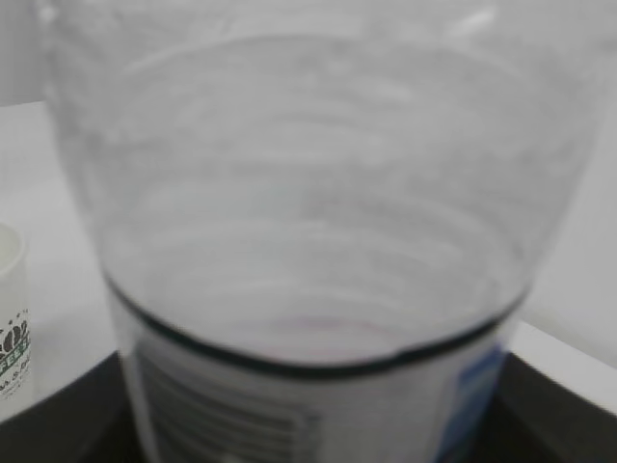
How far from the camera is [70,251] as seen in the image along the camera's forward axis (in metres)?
0.46

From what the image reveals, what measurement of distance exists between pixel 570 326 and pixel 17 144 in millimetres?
717

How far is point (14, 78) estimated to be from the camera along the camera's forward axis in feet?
2.49

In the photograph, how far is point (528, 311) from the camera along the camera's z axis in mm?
417

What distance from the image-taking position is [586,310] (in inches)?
15.05

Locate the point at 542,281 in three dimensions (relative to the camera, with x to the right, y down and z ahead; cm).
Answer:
(19.5, 5.6, 40.0)

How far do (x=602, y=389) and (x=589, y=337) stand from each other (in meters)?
0.05

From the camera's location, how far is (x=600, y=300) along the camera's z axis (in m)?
0.37

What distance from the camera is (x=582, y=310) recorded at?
385 mm

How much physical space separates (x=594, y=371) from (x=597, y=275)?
7.4 centimetres

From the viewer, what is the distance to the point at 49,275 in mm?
425

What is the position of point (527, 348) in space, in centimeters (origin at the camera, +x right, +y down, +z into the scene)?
(17.5, 10.8, 38.4)

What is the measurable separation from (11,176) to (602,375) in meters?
0.66

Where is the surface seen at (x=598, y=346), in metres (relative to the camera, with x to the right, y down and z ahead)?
(0.232, 0.107, 0.385)

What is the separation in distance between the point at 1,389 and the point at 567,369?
384 mm

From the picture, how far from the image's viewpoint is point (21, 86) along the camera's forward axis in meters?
0.77

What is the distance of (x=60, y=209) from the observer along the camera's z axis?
1.740ft
